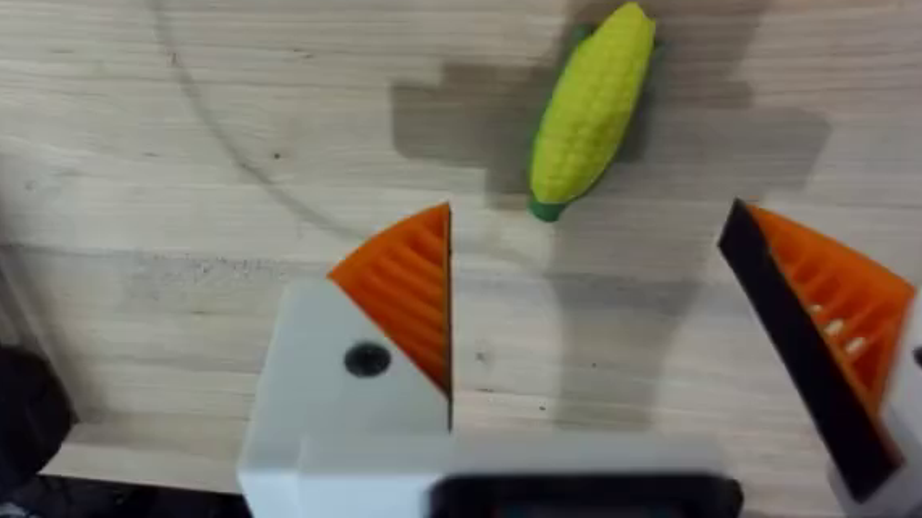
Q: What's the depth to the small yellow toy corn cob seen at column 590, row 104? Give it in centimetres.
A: I'd estimate 20.9 cm.
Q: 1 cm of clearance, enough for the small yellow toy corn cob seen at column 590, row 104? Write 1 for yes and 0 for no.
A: 0
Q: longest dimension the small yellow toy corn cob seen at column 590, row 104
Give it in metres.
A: 0.092 m.
